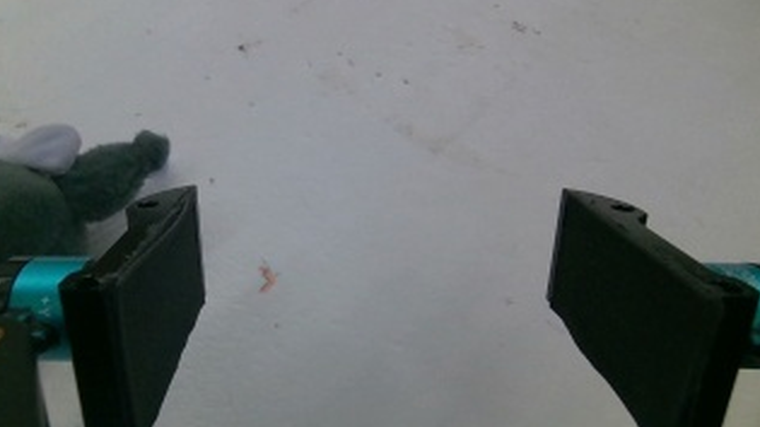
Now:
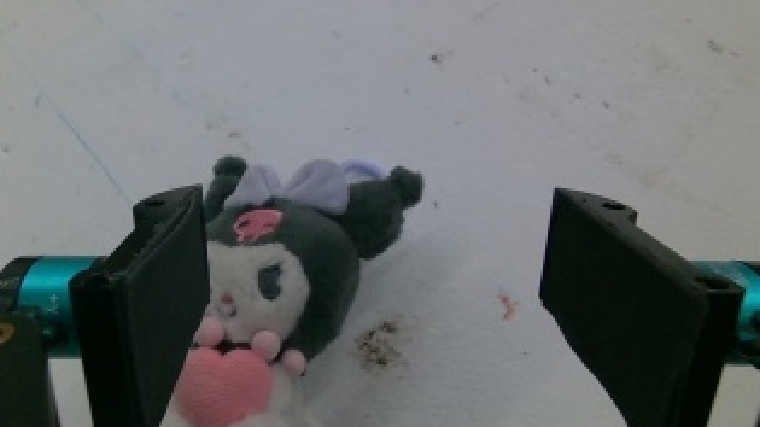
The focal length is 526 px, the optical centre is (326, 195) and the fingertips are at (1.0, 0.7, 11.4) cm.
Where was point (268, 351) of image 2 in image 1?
out of view
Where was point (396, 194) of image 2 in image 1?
[133, 155]
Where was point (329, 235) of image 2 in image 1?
[23, 187]
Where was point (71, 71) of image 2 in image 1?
out of view
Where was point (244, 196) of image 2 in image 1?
out of view
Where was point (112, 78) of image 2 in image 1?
out of view
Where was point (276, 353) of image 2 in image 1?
out of view
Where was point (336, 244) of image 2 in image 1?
[29, 197]
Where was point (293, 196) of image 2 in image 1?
[5, 155]
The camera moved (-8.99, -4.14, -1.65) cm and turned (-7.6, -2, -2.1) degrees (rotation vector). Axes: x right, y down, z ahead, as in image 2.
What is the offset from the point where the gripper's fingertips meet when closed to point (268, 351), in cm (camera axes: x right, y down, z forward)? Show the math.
Match in image 1: out of view, so can't triangulate
Estimated depth ≈ 16.5 cm
Right of the camera = (x − centre x) × depth / focal length = (268 − 326) × 16.5 / 526 = -1.8 cm
Down from the camera = (y − centre y) × depth / focal length = (351 − 195) × 16.5 / 526 = 4.9 cm
Offset = (right, down, depth) − fingertips = (-1.8, 4.9, 16.5) − (1.0, 0.7, 11.4) = (-2.8, 4.2, 5.1) cm
Between the fingers? no
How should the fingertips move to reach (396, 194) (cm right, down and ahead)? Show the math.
Match in image 1: (133, 155)
Lens distortion: small
Corrected for the turn = (133, 155) rotated by (7.6, 2, 2.1) degrees = (153, 78)
Parallax in x = 153 − 396 = -243 px
Pixels from centre = 153 − 326 = -173 px
Depth = (focal length × move right − pixels from centre × move ahead) / parallax = (526 × (-8.99) − (-173) × (-1.65)) / (-243) = (-4728.74 − 285.45) / (-243) = -5014.19 / (-243) = 20.6 cm
Right of the camera = (x − centre x) × depth / focal length = (396 − 326) × 20.6 / 526 = 2.7 cm
Down from the camera = (y − centre y) × depth / focal length = (194 − 195) × 20.6 / 526 = 0.0 cm
Offset = (right, down, depth) − fingertips = (2.7, 0.0, 20.6) − (1.0, 0.7, 11.4) = (1.7, -0.7, 9.2) cm
Between the fingers? no
